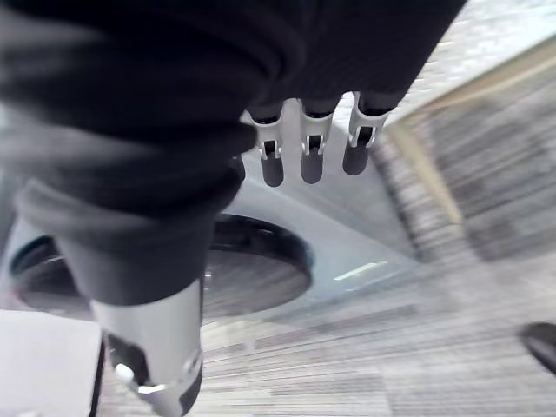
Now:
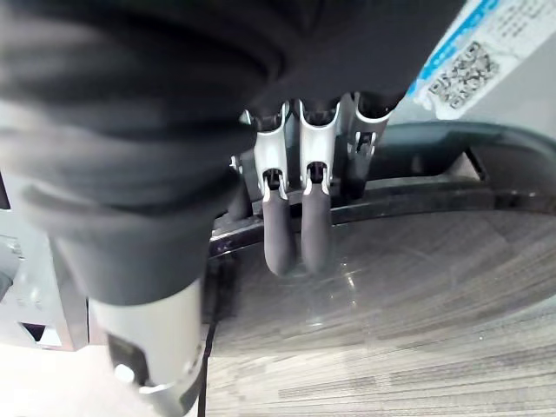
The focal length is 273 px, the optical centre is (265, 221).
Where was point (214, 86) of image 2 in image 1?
on the gripper
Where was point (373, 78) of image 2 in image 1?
on the gripper
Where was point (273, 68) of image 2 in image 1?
on the gripper
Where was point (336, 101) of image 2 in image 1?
on the gripper
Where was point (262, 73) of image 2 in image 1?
on the gripper
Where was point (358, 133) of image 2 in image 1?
on the gripper
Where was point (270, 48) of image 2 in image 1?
on the gripper
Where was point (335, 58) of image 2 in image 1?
on the gripper
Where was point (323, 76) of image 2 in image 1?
on the gripper
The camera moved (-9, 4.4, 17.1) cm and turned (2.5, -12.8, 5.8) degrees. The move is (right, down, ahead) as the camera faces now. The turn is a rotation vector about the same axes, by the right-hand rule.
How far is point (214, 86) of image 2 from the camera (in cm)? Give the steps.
Same point in image 1: it moves with the camera, so can't triangulate
Depth by eye ≈ 5.4 cm
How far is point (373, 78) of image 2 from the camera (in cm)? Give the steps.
Same point in image 1: it moves with the camera, so can't triangulate
Depth by eye ≈ 7.9 cm
